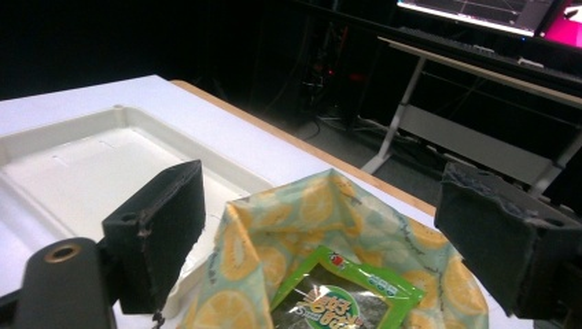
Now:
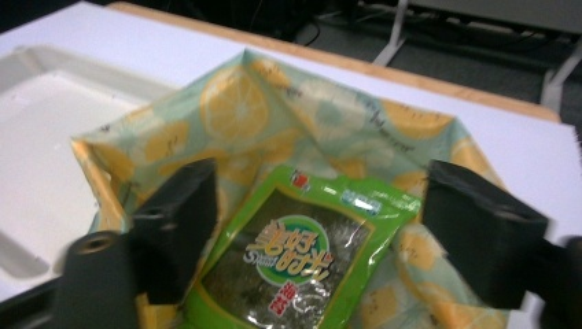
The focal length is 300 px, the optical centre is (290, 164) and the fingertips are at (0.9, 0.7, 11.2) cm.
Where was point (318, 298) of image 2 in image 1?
out of view
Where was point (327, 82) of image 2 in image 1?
[378, 200]
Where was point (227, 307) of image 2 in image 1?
out of view
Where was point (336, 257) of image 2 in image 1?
[365, 321]
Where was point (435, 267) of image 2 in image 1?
out of view
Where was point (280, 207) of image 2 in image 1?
[322, 277]
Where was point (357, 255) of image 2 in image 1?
[380, 323]
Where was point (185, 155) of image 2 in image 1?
[279, 226]
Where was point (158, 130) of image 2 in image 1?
[275, 208]
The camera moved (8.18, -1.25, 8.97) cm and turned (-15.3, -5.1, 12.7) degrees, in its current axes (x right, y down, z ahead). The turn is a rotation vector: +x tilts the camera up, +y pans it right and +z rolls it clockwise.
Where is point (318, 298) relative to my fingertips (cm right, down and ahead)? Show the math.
In image 1: out of view, so can't triangulate
Estimated depth: about 17.5 cm
Right of the camera = (x - centre x) * depth / focal length = (318 - 290) * 17.5 / 300 = 1.6 cm
Down from the camera = (y - centre y) * depth / focal length = (298 - 164) * 17.5 / 300 = 7.8 cm
From the fingertips = (right, down, depth) - fingertips = (1.6, 7.8, 17.5) - (0.9, 0.7, 11.2) = (0.7, 7.1, 6.3) cm
Would the fingertips close on that exact spot? no
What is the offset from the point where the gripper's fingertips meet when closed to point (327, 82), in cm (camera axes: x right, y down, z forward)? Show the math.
In image 1: (378, 200)
Lens distortion: small
Without the rotation = (378, 200) rotated by (15.3, 5.1, -12.7) degrees = (406, 96)
Parallax in x = 406 - 327 = 79 px
Pixels from centre = 406 - 290 = 116 px
Depth = (focal length * move right - pixels from centre * move ahead) / parallax = (300 * 8.18 - 116 * 8.97) / 79 = (2454 - 1040.52) / 79 = 1413.48 / 79 = 17.9 cm
Right of the camera = (x - centre x) * depth / focal length = (327 - 290) * 17.9 / 300 = 2.2 cm
Down from the camera = (y - centre y) * depth / focal length = (82 - 164) * 17.9 / 300 = -4.9 cm
From the fingertips = (right, down, depth) - fingertips = (2.2, -4.9, 17.9) - (0.9, 0.7, 11.2) = (1.3, -5.6, 6.7) cm
Would the fingertips close on that exact spot? no
